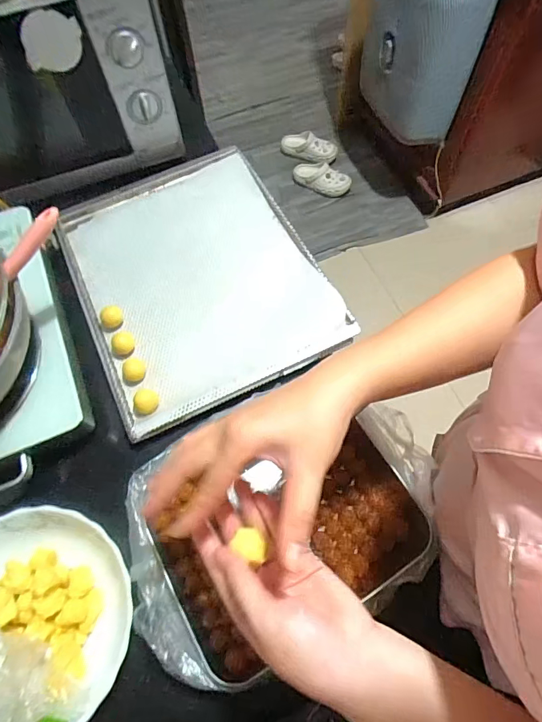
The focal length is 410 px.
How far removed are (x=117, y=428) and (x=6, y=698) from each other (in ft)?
0.874

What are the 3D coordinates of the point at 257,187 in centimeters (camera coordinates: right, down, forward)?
(-2.1, -27.2, 64.4)

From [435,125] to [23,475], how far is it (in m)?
1.589

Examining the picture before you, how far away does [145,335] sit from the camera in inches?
21.86

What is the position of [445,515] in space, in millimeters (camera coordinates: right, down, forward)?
(166, 146, 390)

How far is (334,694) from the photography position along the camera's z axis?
24.3cm

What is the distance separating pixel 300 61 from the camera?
2164 millimetres

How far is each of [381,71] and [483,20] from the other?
30.2cm

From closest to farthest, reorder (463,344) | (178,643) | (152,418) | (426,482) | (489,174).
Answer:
(463,344) → (178,643) → (426,482) → (152,418) → (489,174)

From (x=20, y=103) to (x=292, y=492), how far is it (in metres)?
0.750

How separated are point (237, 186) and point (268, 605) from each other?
58.5cm

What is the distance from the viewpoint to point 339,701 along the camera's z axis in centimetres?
24.3

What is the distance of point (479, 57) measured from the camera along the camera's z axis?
1128mm

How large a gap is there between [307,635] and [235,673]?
17.6 centimetres

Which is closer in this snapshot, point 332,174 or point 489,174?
point 489,174

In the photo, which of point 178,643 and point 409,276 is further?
point 409,276

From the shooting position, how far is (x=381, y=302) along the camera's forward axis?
1.724 meters

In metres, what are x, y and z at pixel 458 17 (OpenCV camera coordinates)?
(0.496, -0.905, 1.085)

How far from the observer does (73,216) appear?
641mm

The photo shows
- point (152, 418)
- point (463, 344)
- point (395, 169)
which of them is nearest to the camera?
point (463, 344)

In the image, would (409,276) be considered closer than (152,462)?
No

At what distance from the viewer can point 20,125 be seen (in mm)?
675

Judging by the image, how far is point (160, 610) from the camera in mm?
390
